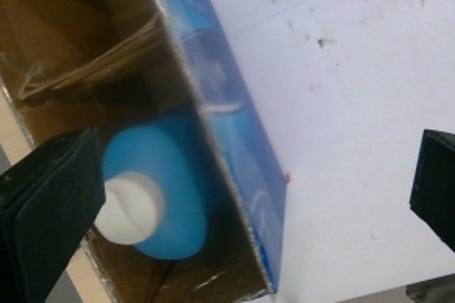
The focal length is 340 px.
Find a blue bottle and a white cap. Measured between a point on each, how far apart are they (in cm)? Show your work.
Blue bottle: pixel (164, 171), depth ≈ 17.2 cm
White cap: pixel (128, 206), depth ≈ 15.0 cm
Difference across the image ≈ 1.7 cm
Depth difference = 17.2 − 15.0 = 2.2 cm
Total distance = √(difference across the image² + depth difference²) = √(1.7² + 2.2²) = 2.8 cm
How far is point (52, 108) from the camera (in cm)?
21.1
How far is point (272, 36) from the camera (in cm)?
31.5
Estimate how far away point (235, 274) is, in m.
0.218
